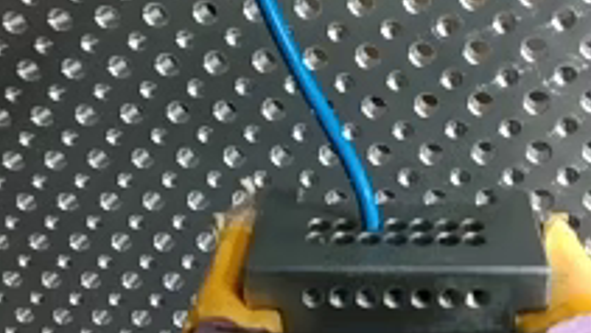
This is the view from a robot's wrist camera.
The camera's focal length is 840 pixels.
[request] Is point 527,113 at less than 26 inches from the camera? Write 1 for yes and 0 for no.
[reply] 1
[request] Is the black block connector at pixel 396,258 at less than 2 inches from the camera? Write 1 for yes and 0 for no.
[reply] 0
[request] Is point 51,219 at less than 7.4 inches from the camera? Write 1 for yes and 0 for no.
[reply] 0
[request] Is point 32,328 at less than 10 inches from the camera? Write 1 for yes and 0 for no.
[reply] 0
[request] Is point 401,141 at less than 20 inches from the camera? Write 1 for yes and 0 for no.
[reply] 1
